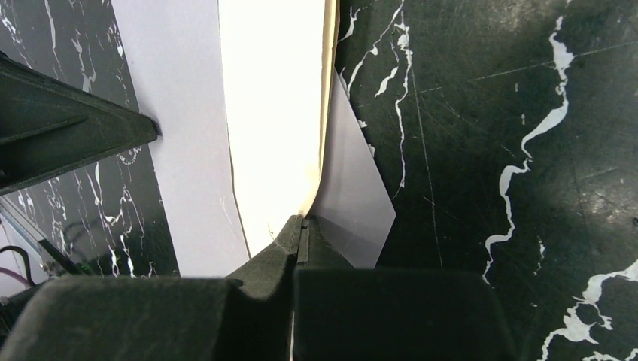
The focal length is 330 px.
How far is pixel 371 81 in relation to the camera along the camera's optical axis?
117mm

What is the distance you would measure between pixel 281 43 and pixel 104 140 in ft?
0.398

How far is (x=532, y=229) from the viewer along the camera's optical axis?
102 millimetres

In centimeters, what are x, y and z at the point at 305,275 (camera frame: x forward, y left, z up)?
(3.5, 0.2, -1.0)

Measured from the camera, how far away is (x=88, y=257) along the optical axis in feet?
1.200

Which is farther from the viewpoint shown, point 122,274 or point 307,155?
point 122,274

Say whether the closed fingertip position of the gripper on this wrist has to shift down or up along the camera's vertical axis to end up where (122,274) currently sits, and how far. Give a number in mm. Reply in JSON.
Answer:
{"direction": "down", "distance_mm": 73}

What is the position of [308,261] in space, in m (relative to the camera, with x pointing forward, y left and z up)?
(0.088, 0.003, -0.021)

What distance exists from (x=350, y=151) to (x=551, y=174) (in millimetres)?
67

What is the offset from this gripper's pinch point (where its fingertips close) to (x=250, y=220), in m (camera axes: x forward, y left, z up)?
(0.026, 0.029, -0.002)

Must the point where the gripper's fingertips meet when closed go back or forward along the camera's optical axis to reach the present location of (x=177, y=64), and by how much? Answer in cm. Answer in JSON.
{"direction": "forward", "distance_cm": 2.2}

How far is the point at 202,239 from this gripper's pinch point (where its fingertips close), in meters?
0.094

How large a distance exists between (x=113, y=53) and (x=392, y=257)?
208 millimetres

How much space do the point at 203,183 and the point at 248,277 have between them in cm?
12.6

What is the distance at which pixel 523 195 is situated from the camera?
3.95 inches

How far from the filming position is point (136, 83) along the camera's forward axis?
20.0 centimetres

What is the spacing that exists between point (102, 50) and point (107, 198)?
130 mm

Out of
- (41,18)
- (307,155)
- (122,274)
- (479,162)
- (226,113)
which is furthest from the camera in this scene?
(122,274)

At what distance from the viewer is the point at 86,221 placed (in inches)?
13.10

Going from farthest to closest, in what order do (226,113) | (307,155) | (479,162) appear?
(226,113)
(307,155)
(479,162)

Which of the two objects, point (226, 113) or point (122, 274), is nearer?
point (226, 113)

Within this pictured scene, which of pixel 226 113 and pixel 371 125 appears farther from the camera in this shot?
pixel 226 113

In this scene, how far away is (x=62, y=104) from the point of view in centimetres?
16.8

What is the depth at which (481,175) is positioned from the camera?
10.5cm

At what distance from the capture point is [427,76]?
0.105 m

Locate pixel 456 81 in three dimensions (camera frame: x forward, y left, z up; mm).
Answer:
(101, -43, 32)

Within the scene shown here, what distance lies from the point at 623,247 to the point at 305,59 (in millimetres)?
116
